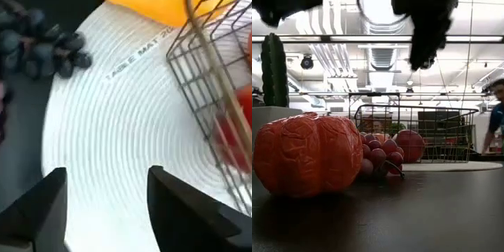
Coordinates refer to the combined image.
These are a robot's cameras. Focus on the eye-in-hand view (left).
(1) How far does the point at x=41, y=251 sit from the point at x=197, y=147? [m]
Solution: 0.248
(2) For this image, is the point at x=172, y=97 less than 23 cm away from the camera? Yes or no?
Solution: no
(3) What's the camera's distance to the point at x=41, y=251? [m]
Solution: 0.065
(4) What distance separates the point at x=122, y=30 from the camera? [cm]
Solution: 28.9
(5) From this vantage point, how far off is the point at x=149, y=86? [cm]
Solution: 29.0
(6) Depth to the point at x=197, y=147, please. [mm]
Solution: 296
